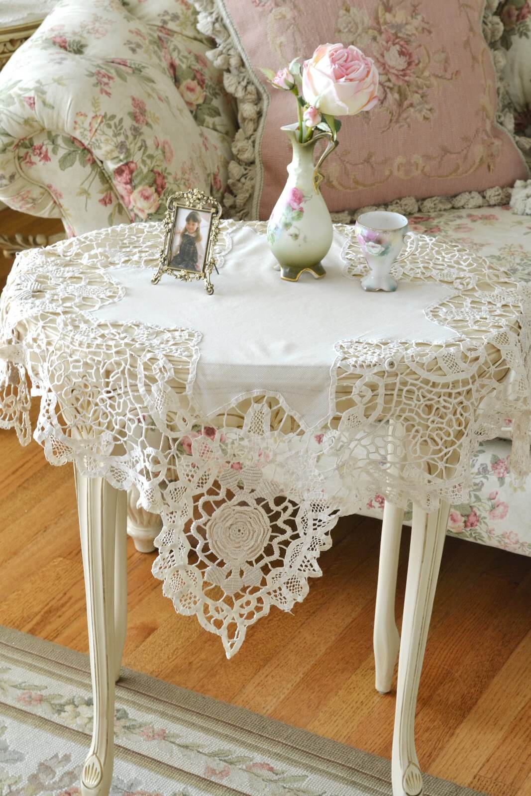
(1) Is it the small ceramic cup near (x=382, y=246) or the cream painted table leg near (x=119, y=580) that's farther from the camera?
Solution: cream painted table leg
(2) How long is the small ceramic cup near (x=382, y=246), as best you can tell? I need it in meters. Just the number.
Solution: 0.1
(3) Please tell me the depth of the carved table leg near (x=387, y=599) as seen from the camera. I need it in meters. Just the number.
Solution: 1.8
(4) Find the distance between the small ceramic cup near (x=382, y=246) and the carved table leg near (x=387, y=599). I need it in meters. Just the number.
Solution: 0.5
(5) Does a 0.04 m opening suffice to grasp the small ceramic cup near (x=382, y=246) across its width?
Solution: no
